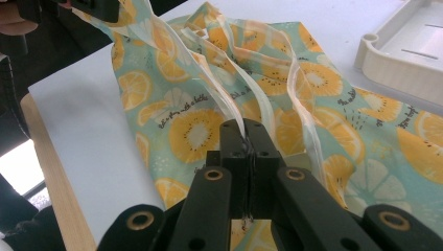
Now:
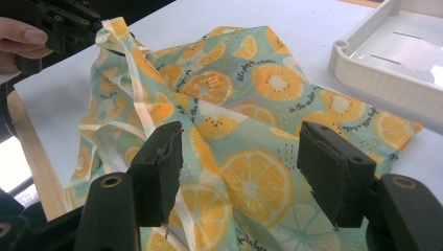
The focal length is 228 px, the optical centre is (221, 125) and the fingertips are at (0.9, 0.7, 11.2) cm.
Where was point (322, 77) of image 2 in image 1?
[348, 75]
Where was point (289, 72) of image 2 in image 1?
[325, 70]
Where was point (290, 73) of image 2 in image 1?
[327, 71]
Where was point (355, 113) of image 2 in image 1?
[390, 113]
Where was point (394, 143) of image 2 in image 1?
[440, 146]
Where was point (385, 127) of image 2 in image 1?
[427, 128]
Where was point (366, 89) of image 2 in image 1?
[399, 86]
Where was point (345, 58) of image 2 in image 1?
[376, 52]
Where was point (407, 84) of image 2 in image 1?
out of view
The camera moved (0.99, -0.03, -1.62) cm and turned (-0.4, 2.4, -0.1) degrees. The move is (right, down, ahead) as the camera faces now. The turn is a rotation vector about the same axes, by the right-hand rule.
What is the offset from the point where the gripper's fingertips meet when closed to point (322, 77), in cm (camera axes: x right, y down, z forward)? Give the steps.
Same point in image 1: (348, 75)
Lens distortion: small
With the camera's turn undone = (348, 75) rotated by (0.4, -2.4, 0.1) degrees = (336, 75)
Shift in x = 336 - 322 = 14 px
Pixels from centre = 336 - 221 = 115 px
Depth = (focal length * move right - pixels from centre * move ahead) / shift = (228 * 0.99 - 115 * (-1.62)) / 14 = (225.72 - (-186.3)) / 14 = 412.02 / 14 = 29.4 cm
Right of the camera = (x - centre x) * depth / focal length = (322 - 221) * 29.4 / 228 = 13.0 cm
Down from the camera = (y - centre y) * depth / focal length = (77 - 125) * 29.4 / 228 = -6.2 cm
Offset = (right, down, depth) - fingertips = (13.0, -6.2, 29.4) - (0.9, 0.7, 11.2) = (12.1, -6.9, 18.2) cm
Would the fingertips close on that exact spot? no
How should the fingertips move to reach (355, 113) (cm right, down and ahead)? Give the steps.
Same point in image 1: (390, 113)
Lens distortion: small
With the camera's turn undone = (390, 113) rotated by (0.4, -2.4, 0.1) degrees = (376, 112)
Shift in x = 376 - 355 = 21 px
Pixels from centre = 376 - 221 = 155 px
Depth = (focal length * move right - pixels from centre * move ahead) / shift = (228 * 0.99 - 155 * (-1.62)) / 21 = (225.72 - (-251.1)) / 21 = 476.82 / 21 = 22.7 cm
Right of the camera ~ 13.5 cm
Down from the camera ~ -1.2 cm
Offset = (right, down, depth) - fingertips = (13.5, -1.2, 22.7) - (0.9, 0.7, 11.2) = (12.6, -1.9, 11.5) cm
Would the fingertips close on that exact spot? no
